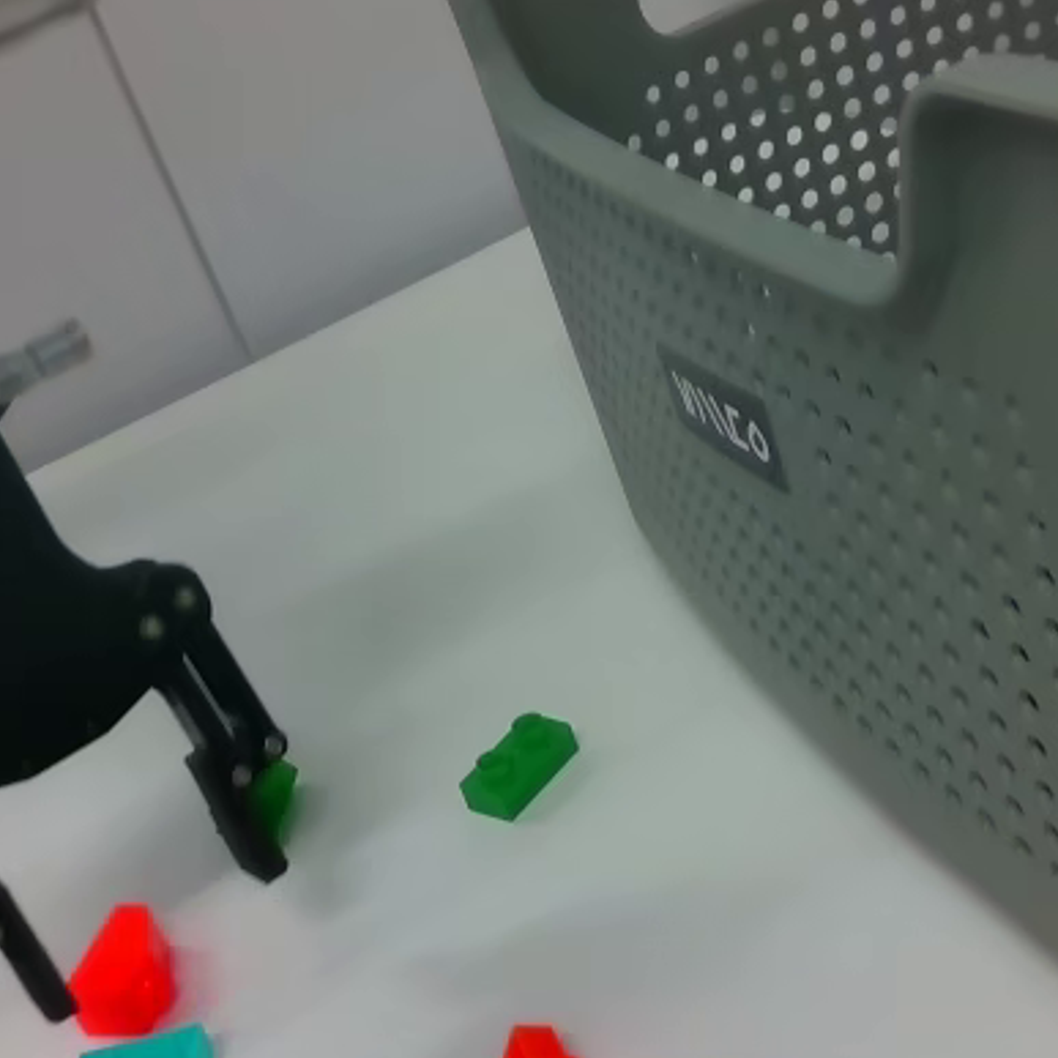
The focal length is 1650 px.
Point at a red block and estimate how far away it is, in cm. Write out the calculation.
Location: (121, 982)
Edges: (77, 970), (170, 970)
Size in the image = 170 − 77 = 93 px
Physical size ≈ 2.3 cm
Distance from the camera = focal length × physical size ÷ size in the image = 1650 × 2.3 ÷ 93 = 40.8 cm
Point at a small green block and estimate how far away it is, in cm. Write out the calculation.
Location: (523, 764)
Edges: (477, 810), (559, 721)
Size in the image = √((559 − 477)² + (810 − 721)²) = 121 px
Physical size ≈ 3.3 cm
Distance from the camera = focal length × physical size ÷ size in the image = 1650 × 3.3 ÷ 121 = 45.0 cm
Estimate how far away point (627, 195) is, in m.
0.317
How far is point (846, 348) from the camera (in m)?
0.275
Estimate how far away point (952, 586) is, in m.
0.287
